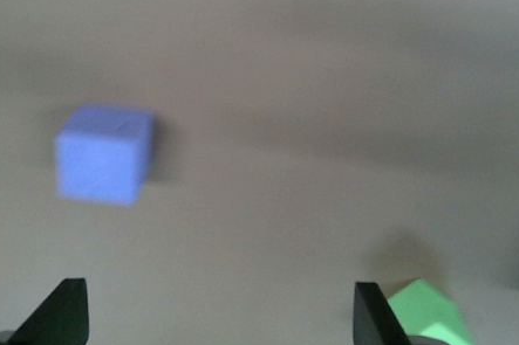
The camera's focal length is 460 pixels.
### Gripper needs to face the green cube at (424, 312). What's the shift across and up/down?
right by 18.7cm, down by 16.5cm

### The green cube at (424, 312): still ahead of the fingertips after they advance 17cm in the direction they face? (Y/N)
Y

